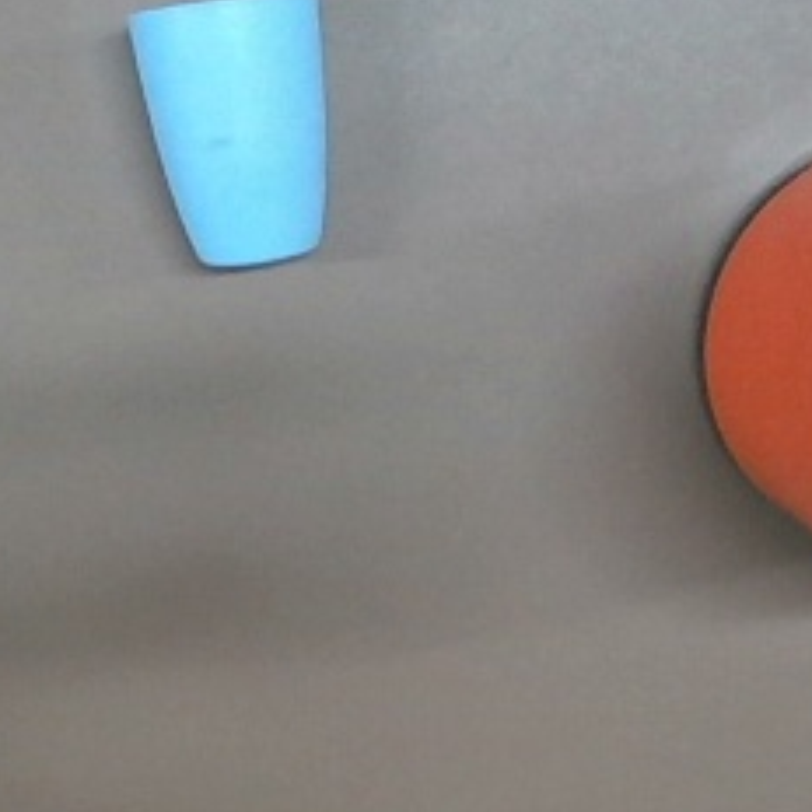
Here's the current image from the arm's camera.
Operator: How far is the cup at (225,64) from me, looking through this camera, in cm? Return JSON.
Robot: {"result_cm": 52.1}
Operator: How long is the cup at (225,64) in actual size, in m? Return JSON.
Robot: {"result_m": 0.105}
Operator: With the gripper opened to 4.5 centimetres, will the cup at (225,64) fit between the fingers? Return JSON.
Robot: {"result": false}
